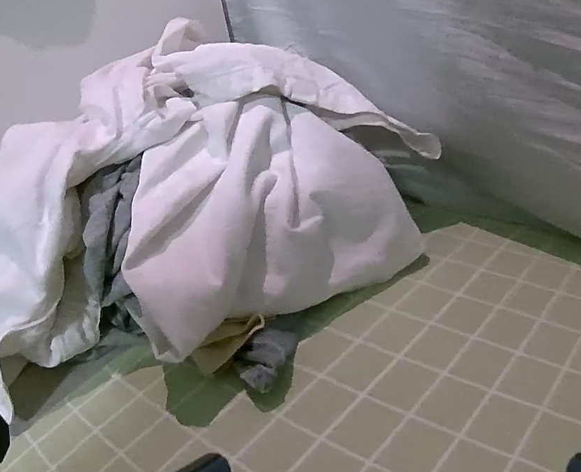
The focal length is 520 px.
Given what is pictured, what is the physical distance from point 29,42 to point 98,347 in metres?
0.422

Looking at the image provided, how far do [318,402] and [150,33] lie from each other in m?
0.582

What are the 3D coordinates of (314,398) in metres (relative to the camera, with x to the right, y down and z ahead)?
(0.015, 0.111, 0.349)

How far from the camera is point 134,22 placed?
26.70 inches

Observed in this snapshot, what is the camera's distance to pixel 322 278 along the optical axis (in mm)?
420

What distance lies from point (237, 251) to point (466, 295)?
0.660ft

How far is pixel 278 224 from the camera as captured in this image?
399 mm

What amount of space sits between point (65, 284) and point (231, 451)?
0.201m

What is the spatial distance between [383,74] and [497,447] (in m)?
0.418

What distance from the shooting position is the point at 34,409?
15.98 inches

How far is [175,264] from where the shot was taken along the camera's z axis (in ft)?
1.165

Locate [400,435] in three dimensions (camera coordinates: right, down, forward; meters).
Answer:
(0.067, 0.124, 0.304)

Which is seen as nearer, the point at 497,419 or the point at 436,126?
the point at 497,419

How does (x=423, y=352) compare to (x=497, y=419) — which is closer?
(x=497, y=419)

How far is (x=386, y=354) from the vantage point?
1.235 ft

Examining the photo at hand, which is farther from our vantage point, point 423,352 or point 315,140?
point 315,140

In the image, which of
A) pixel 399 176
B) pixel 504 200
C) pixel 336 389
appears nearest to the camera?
pixel 336 389

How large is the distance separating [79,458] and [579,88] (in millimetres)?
495

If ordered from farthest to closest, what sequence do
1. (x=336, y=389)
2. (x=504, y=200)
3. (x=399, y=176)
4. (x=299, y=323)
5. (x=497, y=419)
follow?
1. (x=399, y=176)
2. (x=504, y=200)
3. (x=299, y=323)
4. (x=336, y=389)
5. (x=497, y=419)

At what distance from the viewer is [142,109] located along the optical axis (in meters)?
0.429

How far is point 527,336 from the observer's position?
0.367m

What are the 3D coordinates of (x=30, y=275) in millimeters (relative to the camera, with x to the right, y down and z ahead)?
(-205, 21, 375)

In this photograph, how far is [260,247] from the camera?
39.1cm
